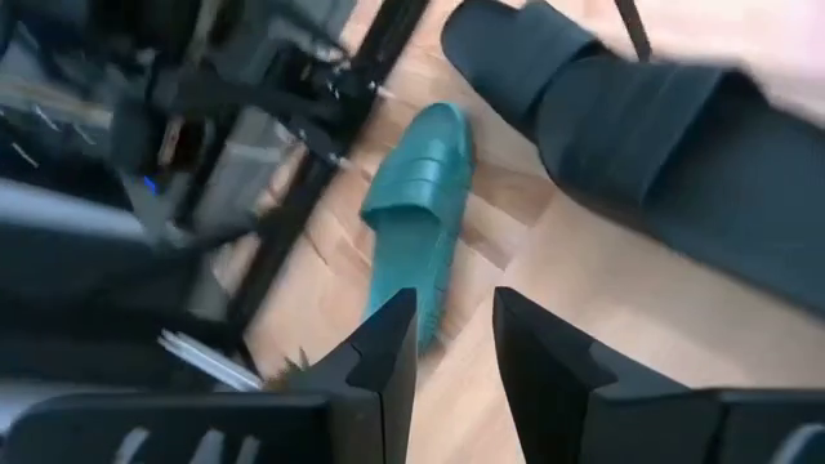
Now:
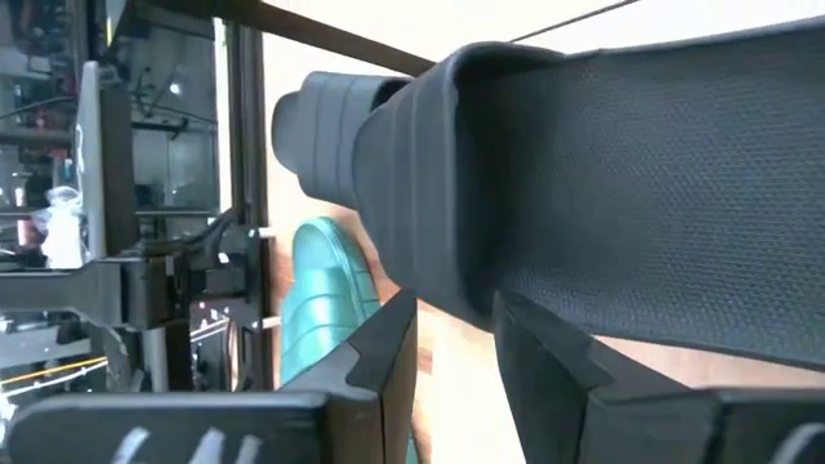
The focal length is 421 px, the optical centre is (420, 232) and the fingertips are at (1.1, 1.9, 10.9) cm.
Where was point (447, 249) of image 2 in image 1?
[648, 177]
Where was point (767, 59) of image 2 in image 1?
out of view
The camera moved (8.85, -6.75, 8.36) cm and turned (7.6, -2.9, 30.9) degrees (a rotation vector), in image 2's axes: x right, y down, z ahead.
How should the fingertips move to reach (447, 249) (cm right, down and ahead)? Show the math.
Same point in image 1: (648, 177)
Lens distortion: small
Without the rotation = (648, 177) rotated by (-7.6, 2.9, -30.9) degrees = (622, 115)
Parallax in x = 622 − 447 = 175 px
Pixels from centre = 622 − 420 = 202 px
Depth = (focal length × move right − pixels from centre × move ahead) / parallax = (421 × 8.85 − 202 × 8.36) / 175 = (3725.85 − 1688.72) / 175 = 2037.13 / 175 = 11.6 cm
Right of the camera = (x − centre x) × depth / focal length = (447 − 420) × 11.6 / 421 = 0.7 cm
Down from the camera = (y − centre y) × depth / focal length = (249 − 232) × 11.6 / 421 = 0.5 cm
Offset = (right, down, depth) − fingertips = (0.7, 0.5, 11.6) − (1.1, 1.9, 10.9) = (-0.4, -1.4, 0.7) cm
Is that point where the fingertips would close? maybe
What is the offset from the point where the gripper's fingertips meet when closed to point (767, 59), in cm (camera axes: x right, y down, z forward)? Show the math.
Same point in image 1: out of view, so can't triangulate
Estimated depth ≈ 9.5 cm
Right of the camera ≈ 8.0 cm
Down from the camera ≈ -4.0 cm
Offset = (right, down, depth) − fingertips = (8.0, -4.0, 9.5) − (1.1, 1.9, 10.9) = (6.9, -5.9, -1.4) cm
Is that point where the fingertips would close? no
